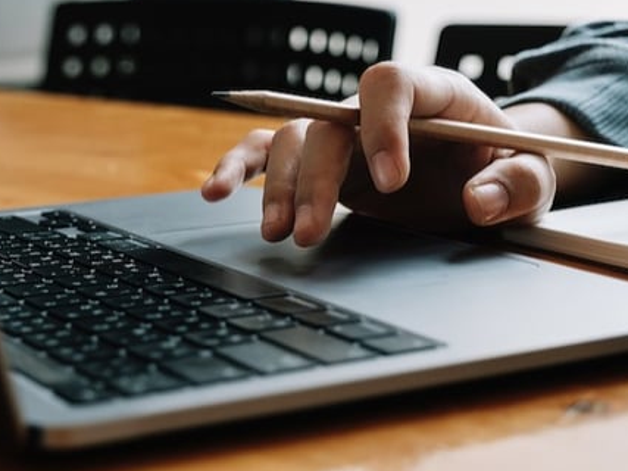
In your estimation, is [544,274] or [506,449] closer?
[506,449]

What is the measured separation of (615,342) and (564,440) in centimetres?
7

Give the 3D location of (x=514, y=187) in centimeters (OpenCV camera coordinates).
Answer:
(10, -2, 67)

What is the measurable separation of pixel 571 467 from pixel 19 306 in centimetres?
22

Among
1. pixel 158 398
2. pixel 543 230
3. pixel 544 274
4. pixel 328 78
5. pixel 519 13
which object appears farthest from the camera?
pixel 519 13

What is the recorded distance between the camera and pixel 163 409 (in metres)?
0.41

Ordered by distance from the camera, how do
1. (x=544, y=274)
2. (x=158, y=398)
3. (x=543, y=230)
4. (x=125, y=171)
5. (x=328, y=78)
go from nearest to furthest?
(x=158, y=398), (x=544, y=274), (x=543, y=230), (x=125, y=171), (x=328, y=78)

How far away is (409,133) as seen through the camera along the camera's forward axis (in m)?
0.70

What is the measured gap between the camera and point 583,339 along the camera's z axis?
493mm

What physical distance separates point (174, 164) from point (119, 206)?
0.32m

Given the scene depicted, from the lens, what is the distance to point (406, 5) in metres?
3.13

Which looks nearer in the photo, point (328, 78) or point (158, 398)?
point (158, 398)

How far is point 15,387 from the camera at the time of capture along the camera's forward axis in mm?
409

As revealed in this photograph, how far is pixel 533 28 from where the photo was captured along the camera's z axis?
1.27 m

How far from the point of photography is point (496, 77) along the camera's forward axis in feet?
4.22

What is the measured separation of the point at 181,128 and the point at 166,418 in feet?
2.96

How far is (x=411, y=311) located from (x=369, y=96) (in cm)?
18

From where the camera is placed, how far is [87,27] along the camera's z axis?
69.2 inches

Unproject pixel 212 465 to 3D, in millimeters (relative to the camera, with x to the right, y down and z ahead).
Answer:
(-30, 69, 423)

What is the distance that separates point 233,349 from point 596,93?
50cm

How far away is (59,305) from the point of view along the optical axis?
0.53 m

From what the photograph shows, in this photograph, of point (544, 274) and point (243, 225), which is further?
point (243, 225)

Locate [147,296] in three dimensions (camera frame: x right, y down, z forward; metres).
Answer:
(-0.06, 0.02, 0.54)
